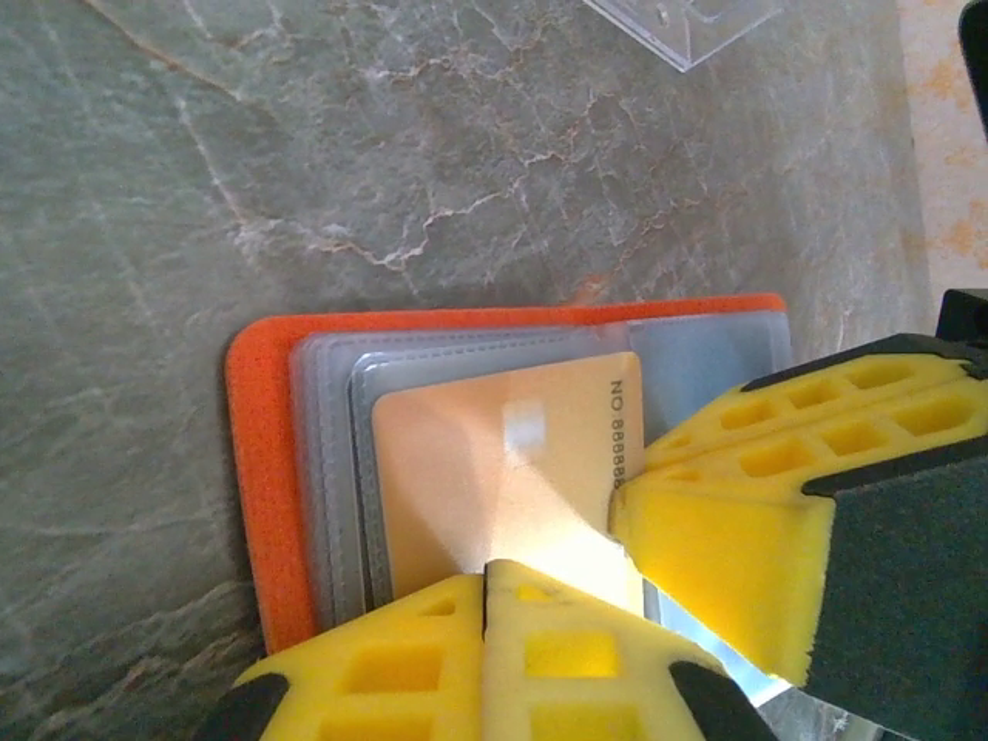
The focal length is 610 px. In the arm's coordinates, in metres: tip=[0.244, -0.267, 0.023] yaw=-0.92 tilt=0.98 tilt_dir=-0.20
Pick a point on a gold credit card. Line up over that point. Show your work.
Gold credit card: at (494, 465)
Where the gripper would land: (430, 583)
Gap right in the image ≈ 0.002 m
Gap up in the image ≈ 0.020 m
Image right, in the arm's axes = (cos(yaw), sin(yaw)) = (cos(-0.92), sin(-0.92)) = (0.606, -0.796)
Image up, in the arm's axes = (-sin(yaw), cos(yaw)) = (0.796, 0.606)
Move = gap right · image right + gap up · image up = 0.002 · (0.606, -0.796) + 0.020 · (0.796, 0.606) = (0.017, 0.011) m
Target = tip + move = (0.244, -0.267) + (0.017, 0.011) = (0.261, -0.256) m
Distance to move = √(0.017² + 0.011²) = 0.02025 m
Lined up to begin with (within 0.02 m)? 0.02025 ≥ 0.02, so no
